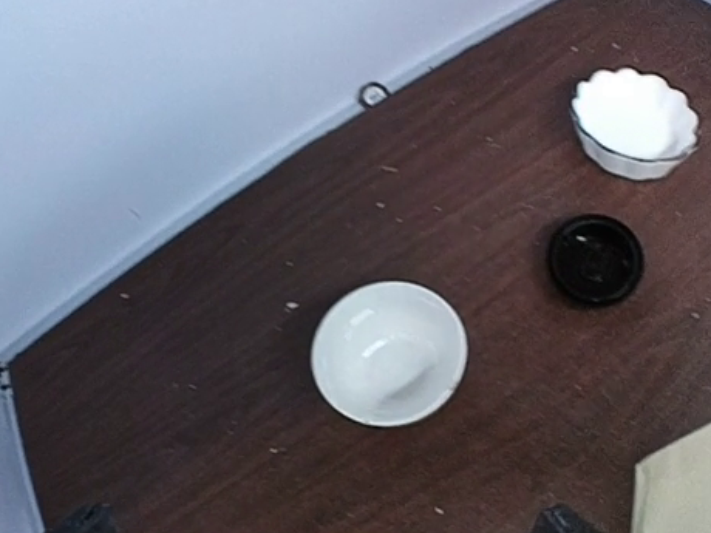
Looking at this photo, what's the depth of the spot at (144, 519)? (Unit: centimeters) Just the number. 42.3
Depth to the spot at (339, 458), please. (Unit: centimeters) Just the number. 41.8
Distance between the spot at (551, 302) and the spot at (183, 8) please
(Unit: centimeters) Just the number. 44.3
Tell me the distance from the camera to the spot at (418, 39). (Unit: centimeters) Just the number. 63.0
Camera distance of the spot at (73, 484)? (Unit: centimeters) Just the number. 45.5
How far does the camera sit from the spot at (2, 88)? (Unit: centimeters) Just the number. 39.2
